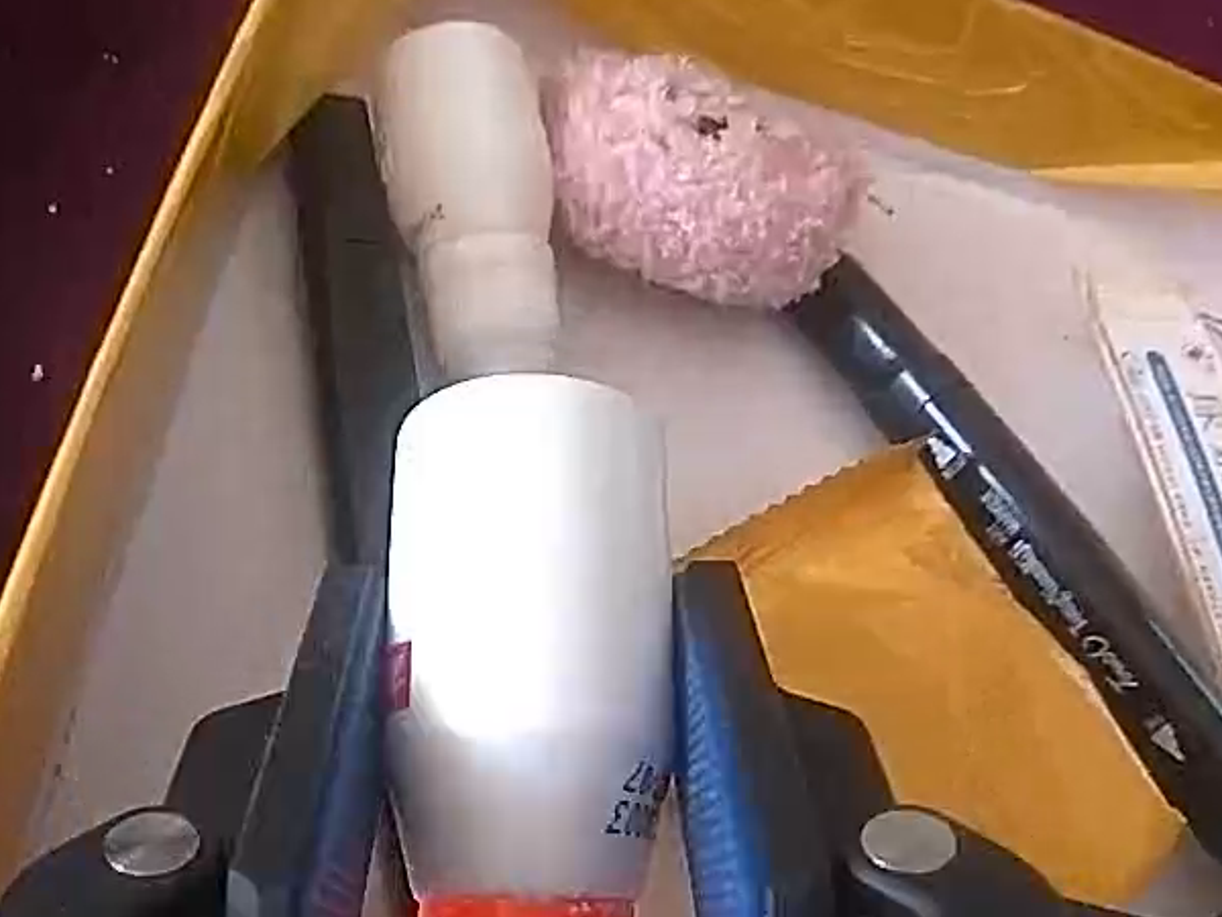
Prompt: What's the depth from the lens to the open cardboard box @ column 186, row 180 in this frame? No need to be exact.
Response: 6 inches.

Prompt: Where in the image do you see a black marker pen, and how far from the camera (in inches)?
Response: column 1041, row 547, 7 inches

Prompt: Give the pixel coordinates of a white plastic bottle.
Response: column 461, row 180

